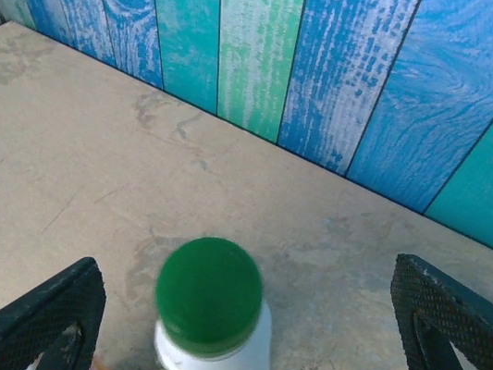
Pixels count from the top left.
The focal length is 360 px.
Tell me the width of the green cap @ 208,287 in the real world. The physical width of the green cap @ 208,287 comes out to 1.5 in.
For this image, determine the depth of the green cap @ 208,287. The green cap @ 208,287 appears at a camera distance of 5.1 in.
